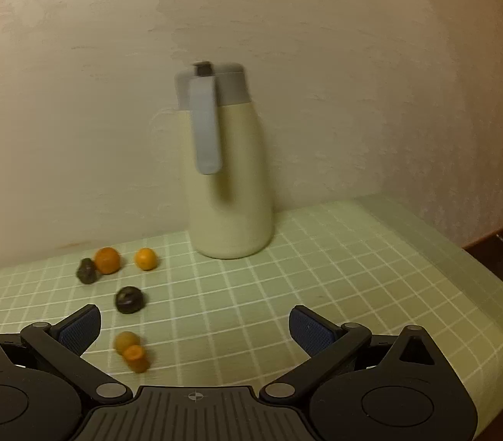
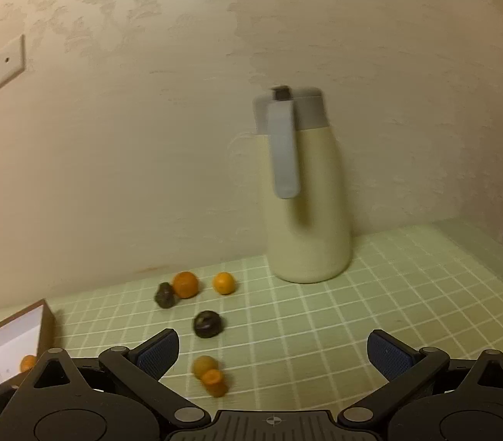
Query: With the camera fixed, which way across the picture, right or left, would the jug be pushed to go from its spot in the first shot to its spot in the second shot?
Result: Right
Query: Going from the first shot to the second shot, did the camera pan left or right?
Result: Left
